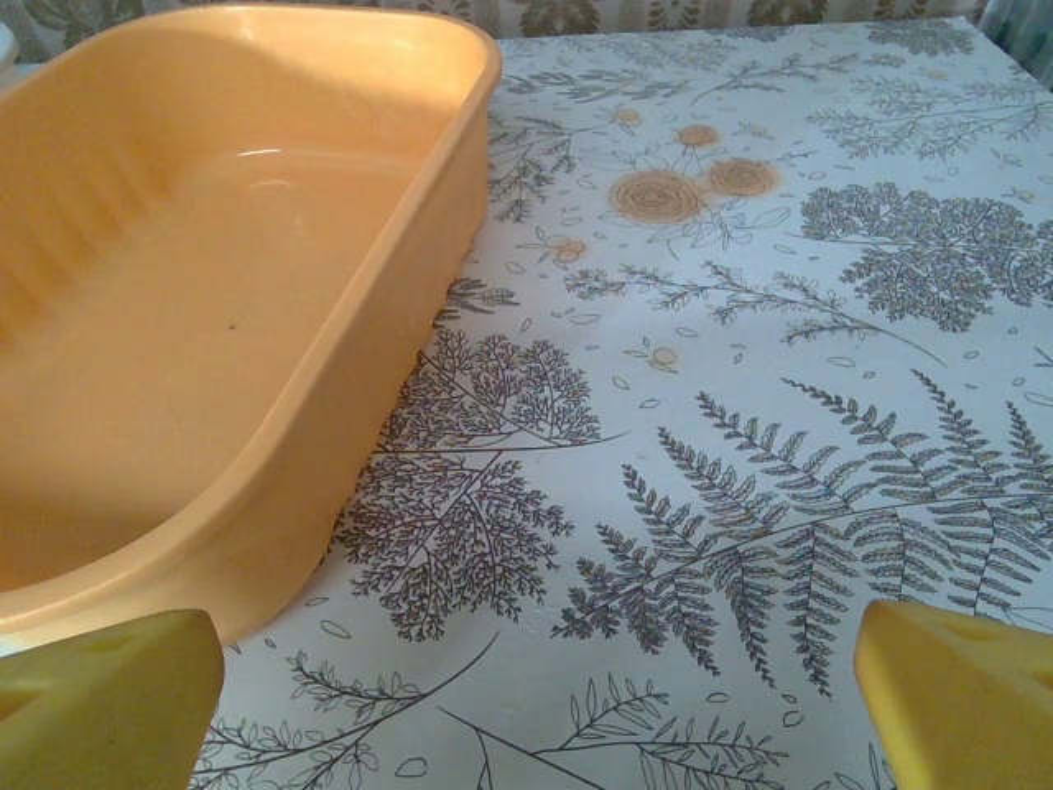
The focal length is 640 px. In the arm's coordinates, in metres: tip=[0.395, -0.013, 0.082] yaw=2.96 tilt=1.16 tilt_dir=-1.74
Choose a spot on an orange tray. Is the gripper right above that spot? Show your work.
Orange tray: pixel (214, 313)
Where the gripper would land: (549, 751)
Error right in the image ≈ -0.118 m
Error up in the image ≈ 0.143 m
Image right, in the arm's axes = (cos(yaw), sin(yaw)) = (cos(2.96), sin(2.96)) = (-0.984, 0.181)
Image up, in the arm's axes = (-sin(yaw), cos(yaw)) = (-0.181, -0.984)
Move = error right * image right + error up * image up = -0.118 * (-0.984, 0.181) + 0.143 * (-0.181, -0.984) = (0.090, -0.162) m
Goal = tip + move = (0.395, -0.013) + (0.090, -0.162) = (0.485, -0.175) m
Distance to move = sqrt(0.090^2 + (-0.162)^2) = 0.185 m
Lined up (within 0.02 m)? 0.185 >= 0.02, so no
